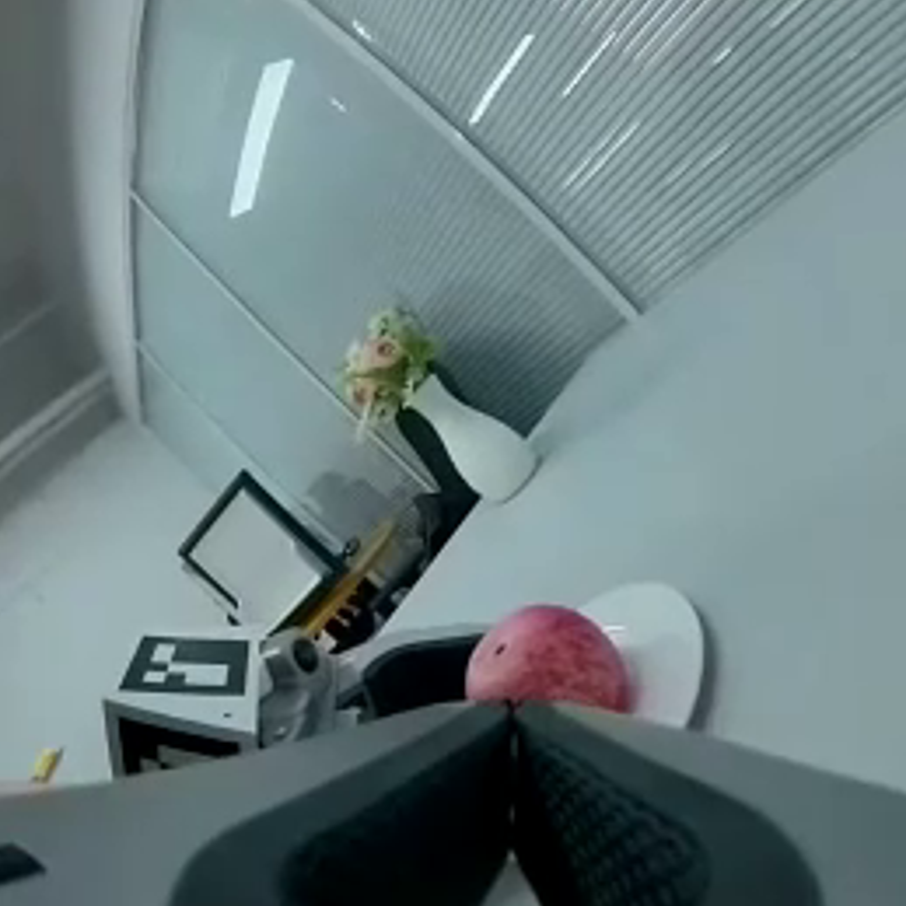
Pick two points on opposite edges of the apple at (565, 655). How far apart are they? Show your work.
Real size: about 6.7 cm
Opposite edges: (475, 651), (621, 659)
Apparent size = sqrt((621 - 475)^2 + (659 - 651)^2) = 146 px
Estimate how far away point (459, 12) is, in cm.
85.5
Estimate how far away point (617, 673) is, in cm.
22.0
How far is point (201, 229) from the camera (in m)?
1.681
